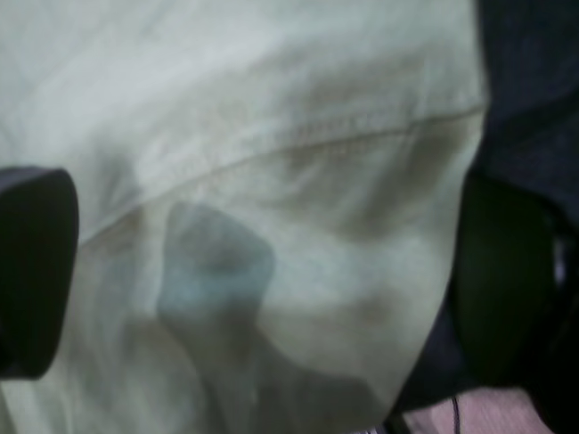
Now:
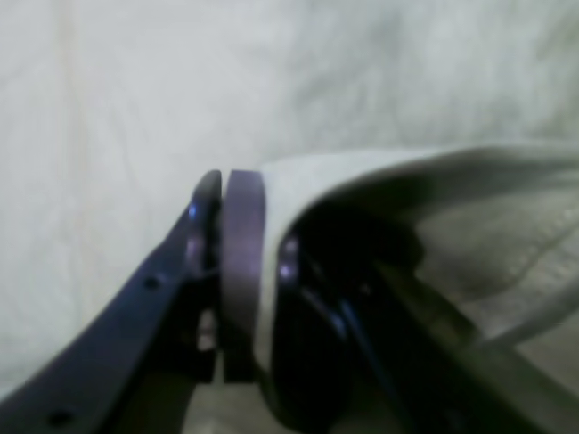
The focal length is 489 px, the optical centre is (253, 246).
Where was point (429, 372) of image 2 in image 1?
on the gripper
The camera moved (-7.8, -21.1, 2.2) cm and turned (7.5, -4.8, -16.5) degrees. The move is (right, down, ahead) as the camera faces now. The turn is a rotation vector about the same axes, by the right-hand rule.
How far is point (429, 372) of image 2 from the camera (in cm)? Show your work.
In image 1: it moves with the camera, so can't triangulate
Depth: about 6.5 cm
